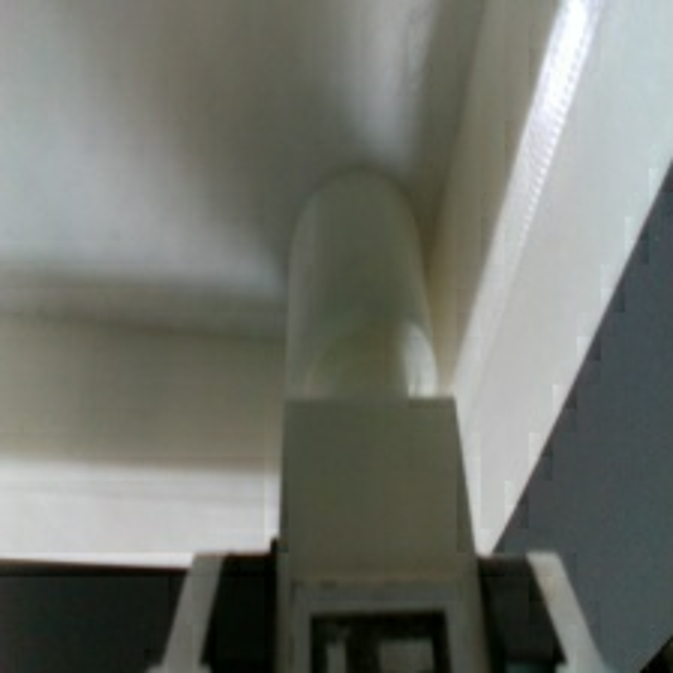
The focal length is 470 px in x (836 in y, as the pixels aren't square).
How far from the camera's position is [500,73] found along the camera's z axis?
0.09 m

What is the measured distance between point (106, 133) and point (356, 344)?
61 mm

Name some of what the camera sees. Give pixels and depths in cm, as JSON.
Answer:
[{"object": "panel", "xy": [181, 151], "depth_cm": 10.6}, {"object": "leg", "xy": [359, 277], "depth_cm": 9.7}]

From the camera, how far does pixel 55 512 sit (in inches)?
4.62

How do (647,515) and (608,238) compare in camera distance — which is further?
(647,515)

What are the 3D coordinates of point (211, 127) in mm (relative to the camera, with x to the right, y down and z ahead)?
(-28, -25, 104)

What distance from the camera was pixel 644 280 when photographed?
13.6 centimetres

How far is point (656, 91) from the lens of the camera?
0.07m

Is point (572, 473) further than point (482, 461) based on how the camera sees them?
Yes

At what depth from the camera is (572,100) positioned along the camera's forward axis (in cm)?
7.5

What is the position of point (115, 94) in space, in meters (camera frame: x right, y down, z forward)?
(-0.047, -0.028, 0.099)

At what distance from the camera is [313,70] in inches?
3.92

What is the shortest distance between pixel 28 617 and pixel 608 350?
0.756 feet

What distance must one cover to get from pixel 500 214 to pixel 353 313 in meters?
0.03

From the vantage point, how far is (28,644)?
211 mm

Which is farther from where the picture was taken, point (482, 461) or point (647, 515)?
point (647, 515)

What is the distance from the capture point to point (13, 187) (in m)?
0.11

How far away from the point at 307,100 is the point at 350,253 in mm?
21
